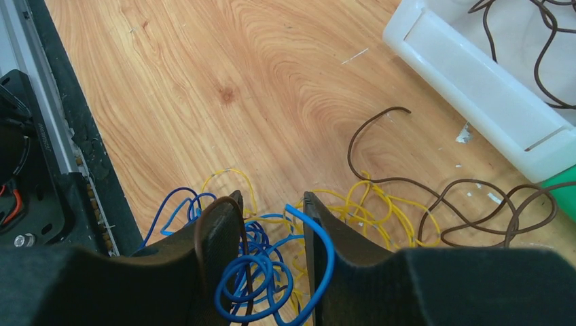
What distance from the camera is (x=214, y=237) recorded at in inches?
3.49

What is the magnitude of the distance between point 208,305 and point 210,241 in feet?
0.059

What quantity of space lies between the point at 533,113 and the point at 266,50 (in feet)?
0.598

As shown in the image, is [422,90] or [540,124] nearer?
[540,124]

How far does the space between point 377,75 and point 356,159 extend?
0.213 ft

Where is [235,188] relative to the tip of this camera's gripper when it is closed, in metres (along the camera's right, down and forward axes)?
(-0.031, 0.000, 0.065)

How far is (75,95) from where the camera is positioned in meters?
0.304

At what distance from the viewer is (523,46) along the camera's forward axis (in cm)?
18.6

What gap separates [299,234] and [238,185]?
5.8 cm

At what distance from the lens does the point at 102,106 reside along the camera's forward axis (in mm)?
270

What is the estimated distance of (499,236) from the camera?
165mm

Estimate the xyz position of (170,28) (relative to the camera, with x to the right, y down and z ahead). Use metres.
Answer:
(-0.110, -0.126, 0.276)

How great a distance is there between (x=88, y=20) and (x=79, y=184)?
0.599 ft

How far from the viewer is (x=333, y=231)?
93 mm

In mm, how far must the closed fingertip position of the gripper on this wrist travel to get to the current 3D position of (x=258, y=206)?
59

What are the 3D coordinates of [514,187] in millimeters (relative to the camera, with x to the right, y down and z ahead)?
(134, 15, 169)

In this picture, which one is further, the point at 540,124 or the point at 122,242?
the point at 122,242

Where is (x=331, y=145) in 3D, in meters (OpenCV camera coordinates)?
(0.032, -0.011, 0.204)

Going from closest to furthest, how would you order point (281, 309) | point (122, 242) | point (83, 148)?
point (281, 309)
point (122, 242)
point (83, 148)

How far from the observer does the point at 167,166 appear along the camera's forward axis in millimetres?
234

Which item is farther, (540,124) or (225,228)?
(540,124)

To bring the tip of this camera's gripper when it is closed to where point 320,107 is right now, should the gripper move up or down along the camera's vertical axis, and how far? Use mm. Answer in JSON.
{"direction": "up", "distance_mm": 59}

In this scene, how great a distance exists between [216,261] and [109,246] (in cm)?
19.7

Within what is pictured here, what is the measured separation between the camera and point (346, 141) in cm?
20.3

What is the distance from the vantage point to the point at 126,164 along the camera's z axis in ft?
0.804

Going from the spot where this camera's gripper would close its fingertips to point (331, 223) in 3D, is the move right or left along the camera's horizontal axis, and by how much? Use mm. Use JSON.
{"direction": "right", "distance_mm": 22}

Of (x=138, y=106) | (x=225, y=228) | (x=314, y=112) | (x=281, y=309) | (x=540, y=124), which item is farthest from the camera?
(x=138, y=106)
